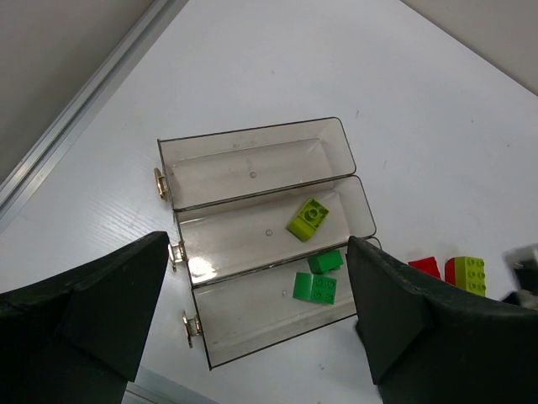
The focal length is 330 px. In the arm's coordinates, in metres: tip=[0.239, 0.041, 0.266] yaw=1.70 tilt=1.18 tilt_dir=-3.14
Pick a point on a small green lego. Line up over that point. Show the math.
Small green lego: pixel (313, 214)
Where the gripper would land: (203, 276)
Gap right in the image ≈ 0.135 m
Gap up in the image ≈ 0.081 m
Image right, in the arm's axes = (cos(yaw), sin(yaw)) = (cos(1.70), sin(1.70)) = (-0.129, 0.992)
Image up, in the arm's axes = (-sin(yaw), cos(yaw)) = (-0.992, -0.129)
Move = gap right × image right + gap up × image up = 0.135 × (-0.129, 0.992) + 0.081 × (-0.992, -0.129) = (-0.098, 0.123) m
New position = tip + move = (0.239, 0.041) + (-0.098, 0.123) = (0.141, 0.164) m
Distance to move = √((-0.098)² + 0.123²) = 0.157 m
Lined up before the move (within 0.02 m)? 0.157 ≥ 0.02, so no
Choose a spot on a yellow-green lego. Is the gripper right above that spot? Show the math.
Yellow-green lego: pixel (467, 267)
Where the gripper would land: (203, 276)
Gap right in the image ≈ 0.353 m
Gap up in the image ≈ 0.017 m
Image right, in the arm's axes = (cos(yaw), sin(yaw)) = (cos(1.70), sin(1.70)) = (-0.129, 0.992)
Image up, in the arm's axes = (-sin(yaw), cos(yaw)) = (-0.992, -0.129)
Move = gap right × image right + gap up × image up = 0.353 × (-0.129, 0.992) + 0.017 × (-0.992, -0.129) = (-0.062, 0.348) m
New position = tip + move = (0.239, 0.041) + (-0.062, 0.348) = (0.177, 0.389) m
Distance to move = √((-0.062)² + 0.348²) = 0.353 m
Lined up (within 0.02 m)? 0.353 ≥ 0.02, so no
